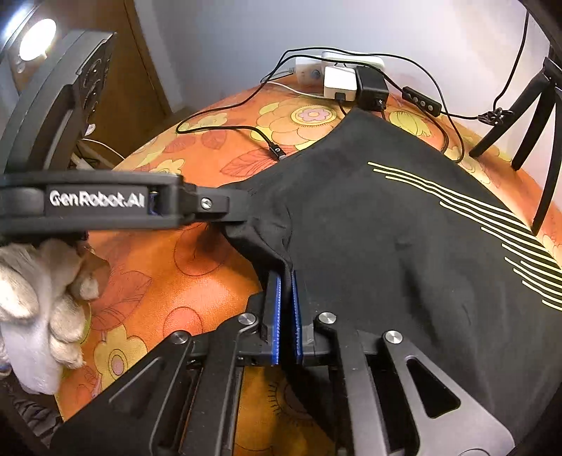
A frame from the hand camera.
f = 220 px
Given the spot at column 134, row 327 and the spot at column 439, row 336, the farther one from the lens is the spot at column 134, row 327.
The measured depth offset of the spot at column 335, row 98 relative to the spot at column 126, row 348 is 0.139m.
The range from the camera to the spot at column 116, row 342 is 0.109m.
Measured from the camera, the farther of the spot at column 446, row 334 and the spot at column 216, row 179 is the spot at column 216, row 179.
